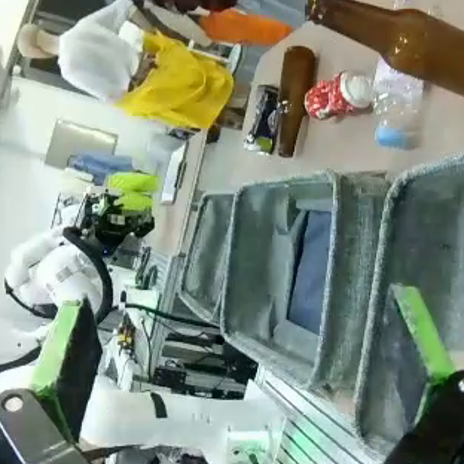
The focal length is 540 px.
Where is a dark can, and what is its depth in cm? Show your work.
Position in the image: (262, 136)
Edge pixels: (257, 152), (273, 87)
Size in the image = sqrt((273 - 257)**2 + (152 - 87)**2) = 67 px
True size ~ 12.5 cm
Depth = focal length * true size / size in the image = 540 * 12.5 / 67 = 100.7 cm
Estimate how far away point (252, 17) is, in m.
2.569
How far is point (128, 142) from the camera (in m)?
5.569
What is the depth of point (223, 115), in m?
2.665
